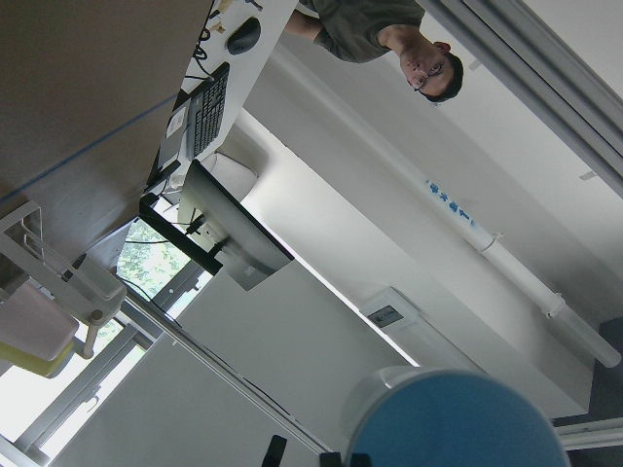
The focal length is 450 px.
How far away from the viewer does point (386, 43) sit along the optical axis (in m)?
1.72

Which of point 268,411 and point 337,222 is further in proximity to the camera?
point 337,222

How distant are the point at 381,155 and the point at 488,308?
104.5cm

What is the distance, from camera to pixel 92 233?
0.91 metres

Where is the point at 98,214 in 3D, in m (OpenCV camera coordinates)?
(-0.402, -0.041, 0.853)

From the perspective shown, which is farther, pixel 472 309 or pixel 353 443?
pixel 472 309

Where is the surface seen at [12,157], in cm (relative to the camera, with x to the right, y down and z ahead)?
(-32.4, -8.5, 48.7)

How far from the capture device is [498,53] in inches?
18.12

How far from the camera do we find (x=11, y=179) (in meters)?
0.52

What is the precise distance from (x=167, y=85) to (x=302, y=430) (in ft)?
3.57

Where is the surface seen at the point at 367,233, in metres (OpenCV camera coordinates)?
(0.305, -0.017, 2.484)

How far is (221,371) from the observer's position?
4.374 ft

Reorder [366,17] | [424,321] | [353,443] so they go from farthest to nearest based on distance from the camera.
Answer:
[424,321] > [366,17] > [353,443]

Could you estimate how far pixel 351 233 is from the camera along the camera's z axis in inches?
100.48

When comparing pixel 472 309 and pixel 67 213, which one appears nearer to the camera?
pixel 67 213

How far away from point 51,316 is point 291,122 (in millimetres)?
2029

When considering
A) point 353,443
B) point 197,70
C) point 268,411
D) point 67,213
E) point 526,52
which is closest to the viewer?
point 353,443

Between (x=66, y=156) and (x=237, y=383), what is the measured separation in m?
0.93

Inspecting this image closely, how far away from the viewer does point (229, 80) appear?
4.170ft

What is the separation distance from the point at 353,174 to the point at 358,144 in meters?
0.19

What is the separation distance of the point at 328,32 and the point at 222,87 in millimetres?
752

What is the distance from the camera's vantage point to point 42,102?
461 mm

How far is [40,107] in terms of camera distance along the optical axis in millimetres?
465
